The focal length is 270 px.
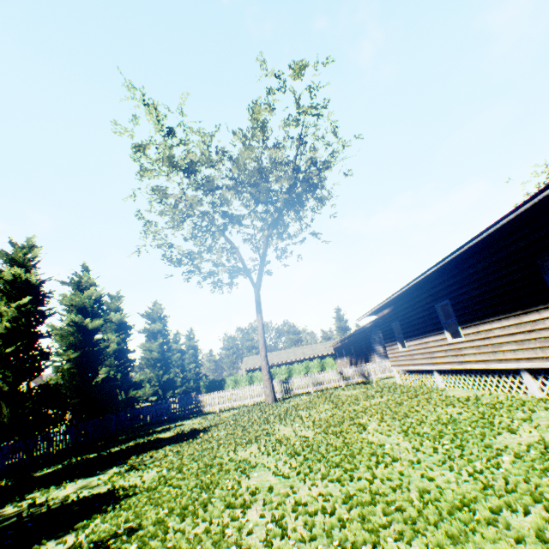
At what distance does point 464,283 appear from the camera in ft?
31.9

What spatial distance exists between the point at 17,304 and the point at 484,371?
22267 mm

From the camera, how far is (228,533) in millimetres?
3867

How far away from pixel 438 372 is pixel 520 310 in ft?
19.5

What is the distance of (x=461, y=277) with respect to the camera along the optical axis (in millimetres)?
9797

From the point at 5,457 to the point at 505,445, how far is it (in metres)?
17.3

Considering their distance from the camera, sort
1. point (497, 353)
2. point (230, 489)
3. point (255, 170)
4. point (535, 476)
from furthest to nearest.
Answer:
1. point (255, 170)
2. point (497, 353)
3. point (230, 489)
4. point (535, 476)

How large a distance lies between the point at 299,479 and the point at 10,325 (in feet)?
55.3

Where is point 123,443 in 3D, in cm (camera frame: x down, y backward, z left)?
(824, -1334, 736)

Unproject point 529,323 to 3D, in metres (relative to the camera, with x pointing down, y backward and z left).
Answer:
(1.35, -7.51, -6.98)

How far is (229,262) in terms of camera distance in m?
22.6

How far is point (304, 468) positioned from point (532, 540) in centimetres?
395

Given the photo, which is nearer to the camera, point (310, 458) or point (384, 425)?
point (310, 458)

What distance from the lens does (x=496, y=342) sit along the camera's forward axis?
8781 millimetres

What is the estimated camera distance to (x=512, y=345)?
8188mm

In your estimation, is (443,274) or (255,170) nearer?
(443,274)

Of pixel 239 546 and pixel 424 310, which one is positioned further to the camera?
pixel 424 310

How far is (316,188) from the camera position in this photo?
23797 mm

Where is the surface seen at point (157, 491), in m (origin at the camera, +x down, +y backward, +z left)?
(4.69, -5.92, 2.53)

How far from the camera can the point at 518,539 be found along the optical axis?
2758mm

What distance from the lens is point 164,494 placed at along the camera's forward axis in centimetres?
566

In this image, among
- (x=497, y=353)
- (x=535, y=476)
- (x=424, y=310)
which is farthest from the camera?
(x=424, y=310)

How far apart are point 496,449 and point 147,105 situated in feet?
65.9
